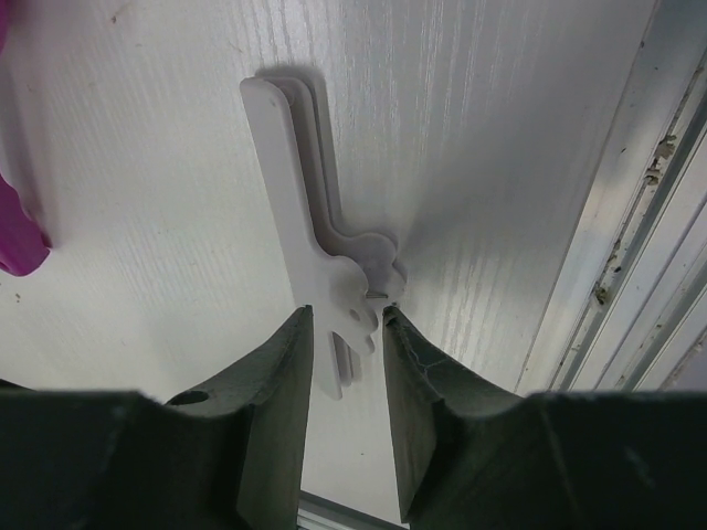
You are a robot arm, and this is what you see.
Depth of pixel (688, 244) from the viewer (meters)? 0.137 meters.
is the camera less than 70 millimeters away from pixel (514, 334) No.
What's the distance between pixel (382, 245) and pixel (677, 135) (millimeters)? 88 millimeters.
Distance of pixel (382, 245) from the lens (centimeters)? 14.9 centimeters.
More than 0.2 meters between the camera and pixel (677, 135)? No.
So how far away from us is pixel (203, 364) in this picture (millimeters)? 260 millimeters.
